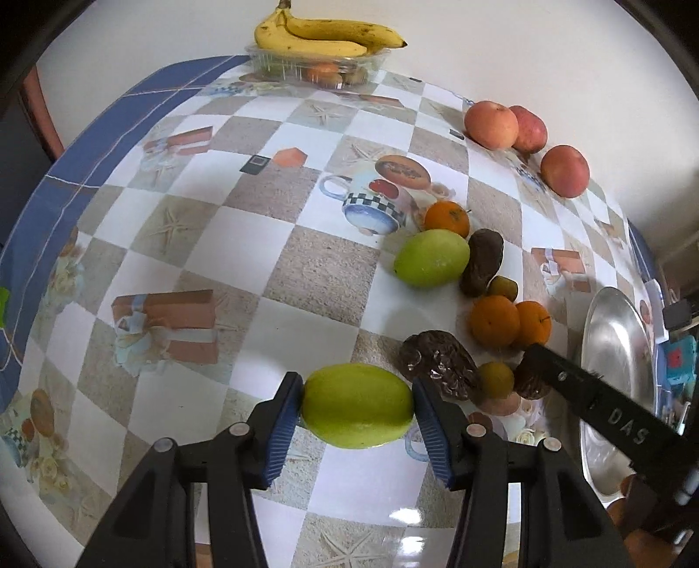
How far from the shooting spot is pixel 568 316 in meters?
0.205

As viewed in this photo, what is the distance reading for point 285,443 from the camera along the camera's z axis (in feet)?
0.265

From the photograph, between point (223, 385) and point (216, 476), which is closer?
point (216, 476)

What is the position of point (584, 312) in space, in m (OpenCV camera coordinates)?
(0.248, 0.005, 0.210)

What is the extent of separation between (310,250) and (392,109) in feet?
0.763

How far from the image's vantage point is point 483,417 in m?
0.161

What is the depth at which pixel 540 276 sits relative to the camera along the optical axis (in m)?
0.212

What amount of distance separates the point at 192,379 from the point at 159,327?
4.4 cm

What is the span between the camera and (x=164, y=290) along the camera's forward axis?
0.508 feet

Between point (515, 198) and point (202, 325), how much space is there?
31.2cm

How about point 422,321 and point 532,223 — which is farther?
point 532,223

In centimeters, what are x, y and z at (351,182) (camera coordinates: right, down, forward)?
(-0.2, -10.4, 20.9)

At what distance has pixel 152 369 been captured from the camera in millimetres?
136

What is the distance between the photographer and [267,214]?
0.188 metres

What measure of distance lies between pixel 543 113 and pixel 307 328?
51.1 cm

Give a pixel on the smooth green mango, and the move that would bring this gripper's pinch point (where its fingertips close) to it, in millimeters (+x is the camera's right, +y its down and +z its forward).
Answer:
(357, 406), offset (2, 3, -33)

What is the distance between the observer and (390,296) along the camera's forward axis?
180 mm

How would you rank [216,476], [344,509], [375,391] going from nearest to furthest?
1. [216,476]
2. [375,391]
3. [344,509]
